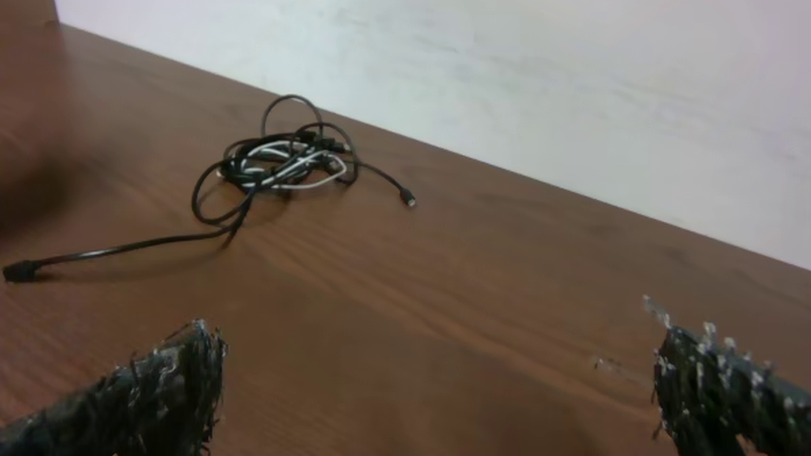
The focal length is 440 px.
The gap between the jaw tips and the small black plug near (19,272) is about 36 centimetres.
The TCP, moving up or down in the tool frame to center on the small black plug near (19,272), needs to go 10 centimetres down.
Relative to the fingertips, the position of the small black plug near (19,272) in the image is higher.
